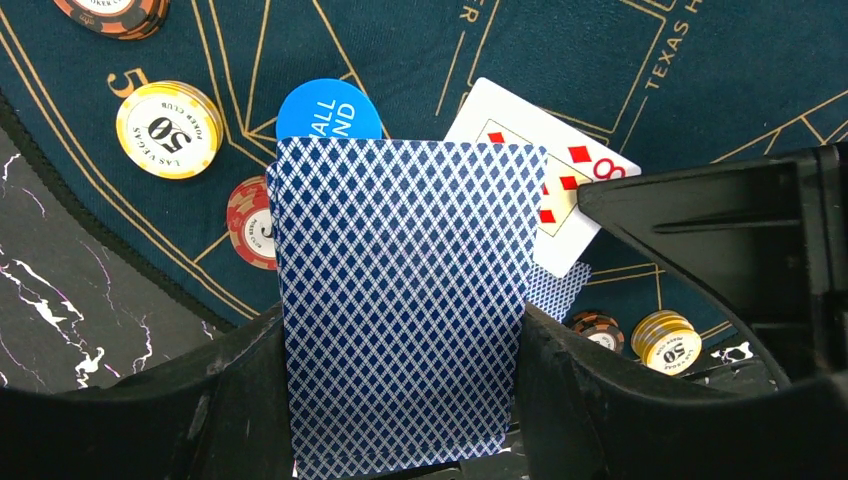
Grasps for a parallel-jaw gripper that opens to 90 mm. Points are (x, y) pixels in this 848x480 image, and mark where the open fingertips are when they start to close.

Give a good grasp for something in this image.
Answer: [[129, 61], [219, 186]]

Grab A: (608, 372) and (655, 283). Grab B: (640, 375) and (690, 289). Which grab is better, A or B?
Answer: B

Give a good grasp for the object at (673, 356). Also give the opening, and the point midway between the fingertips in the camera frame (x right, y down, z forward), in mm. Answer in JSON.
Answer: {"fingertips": [[629, 363], [696, 306]], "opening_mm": 60, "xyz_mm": [172, 64, 300]}

